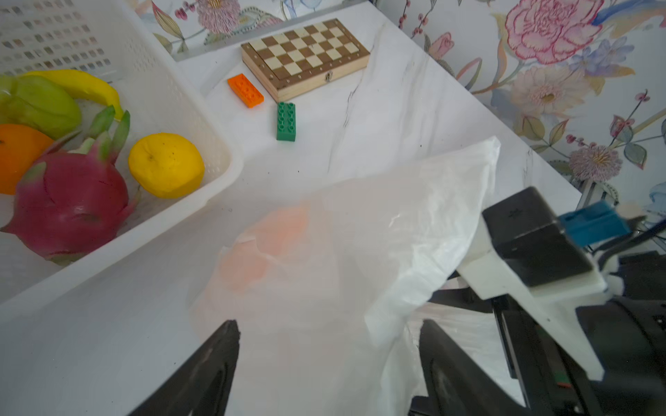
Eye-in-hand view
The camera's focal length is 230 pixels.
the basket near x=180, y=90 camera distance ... 11.2in.
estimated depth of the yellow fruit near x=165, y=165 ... 10.5in.
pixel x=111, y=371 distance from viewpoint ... 9.6in.
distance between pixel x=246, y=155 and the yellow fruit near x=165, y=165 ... 5.0in.
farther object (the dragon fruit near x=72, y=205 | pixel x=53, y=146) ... Pixel x=53, y=146.
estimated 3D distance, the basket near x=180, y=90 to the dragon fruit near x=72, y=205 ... 6.2in.
